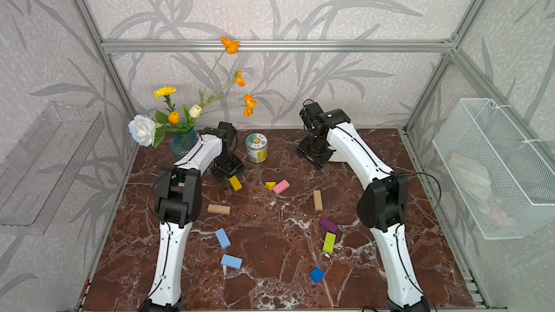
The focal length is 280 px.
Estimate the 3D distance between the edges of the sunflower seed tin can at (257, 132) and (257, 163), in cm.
12.3
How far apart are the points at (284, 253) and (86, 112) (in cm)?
76.3
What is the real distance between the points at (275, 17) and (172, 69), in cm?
41.8
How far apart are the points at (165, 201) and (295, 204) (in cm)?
49.2
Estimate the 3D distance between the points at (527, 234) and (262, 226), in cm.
69.9
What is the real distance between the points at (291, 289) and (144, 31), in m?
0.941
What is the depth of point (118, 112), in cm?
112.6
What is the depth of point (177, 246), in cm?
64.9
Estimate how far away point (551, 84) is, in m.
0.668
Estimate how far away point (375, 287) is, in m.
0.827
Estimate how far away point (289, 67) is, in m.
1.055
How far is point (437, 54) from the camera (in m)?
1.011
